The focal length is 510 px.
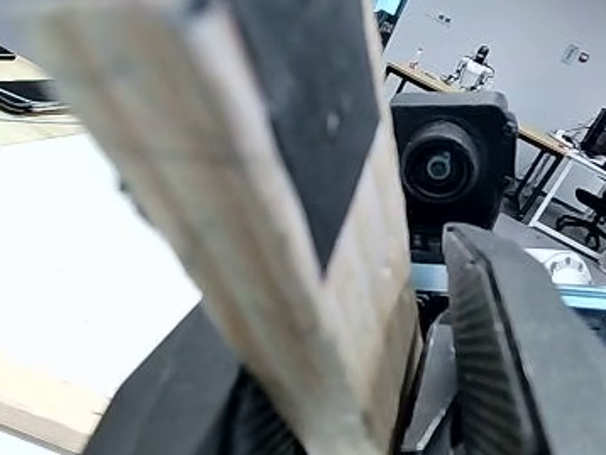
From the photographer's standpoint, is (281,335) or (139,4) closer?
(139,4)

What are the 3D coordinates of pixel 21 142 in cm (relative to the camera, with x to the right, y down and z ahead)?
(-35.4, -10.8, 72.2)

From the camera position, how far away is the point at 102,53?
38mm

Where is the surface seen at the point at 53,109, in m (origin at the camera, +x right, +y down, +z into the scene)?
(-0.363, -0.176, 0.831)

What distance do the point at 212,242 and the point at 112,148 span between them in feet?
0.040

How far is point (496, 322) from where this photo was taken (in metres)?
0.063

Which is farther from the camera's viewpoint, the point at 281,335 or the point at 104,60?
the point at 281,335

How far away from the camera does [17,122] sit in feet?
2.526

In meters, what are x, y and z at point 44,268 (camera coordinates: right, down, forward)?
(-0.233, 0.038, 0.518)

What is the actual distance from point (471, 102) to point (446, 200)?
1.30 inches

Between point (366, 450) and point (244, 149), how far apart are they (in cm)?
4.7

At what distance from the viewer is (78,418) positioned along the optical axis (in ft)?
1.218

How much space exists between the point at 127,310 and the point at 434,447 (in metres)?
0.466

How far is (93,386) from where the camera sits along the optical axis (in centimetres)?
41.7

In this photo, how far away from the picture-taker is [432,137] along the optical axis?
0.522 ft

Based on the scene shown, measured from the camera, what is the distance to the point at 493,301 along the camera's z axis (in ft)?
0.214

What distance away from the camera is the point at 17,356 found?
42.0 cm

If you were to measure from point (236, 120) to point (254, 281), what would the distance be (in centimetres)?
1.9

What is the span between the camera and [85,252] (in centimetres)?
56.1

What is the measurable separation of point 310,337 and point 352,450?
2.1 cm
